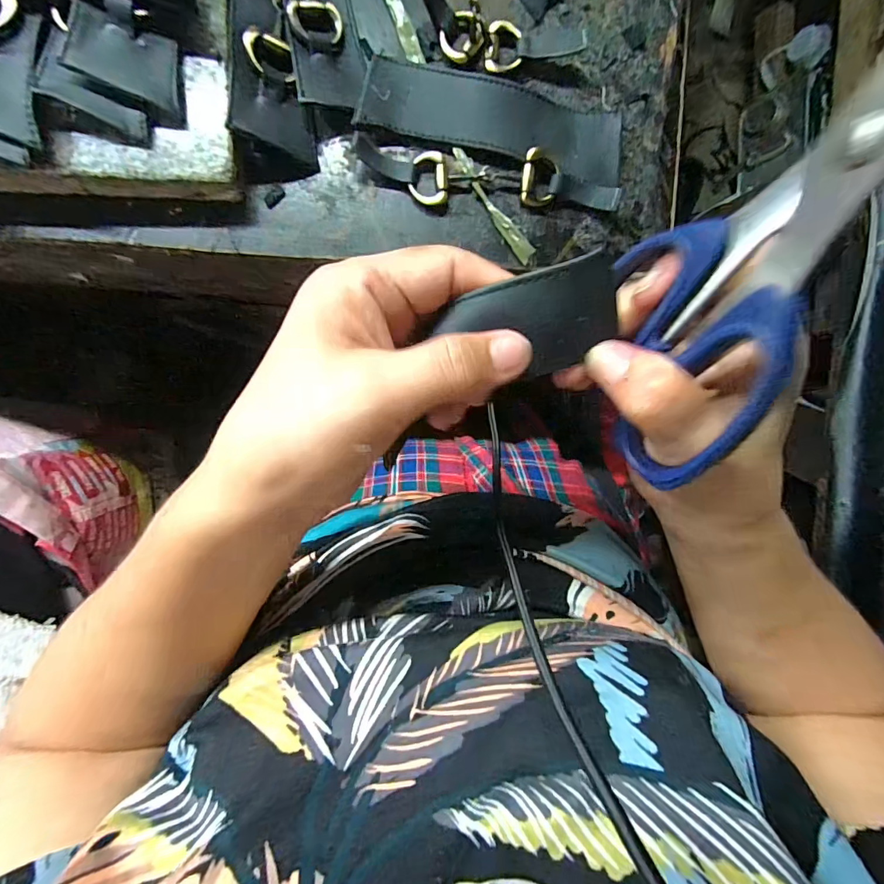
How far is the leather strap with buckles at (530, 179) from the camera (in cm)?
21.9
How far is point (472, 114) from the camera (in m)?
0.216
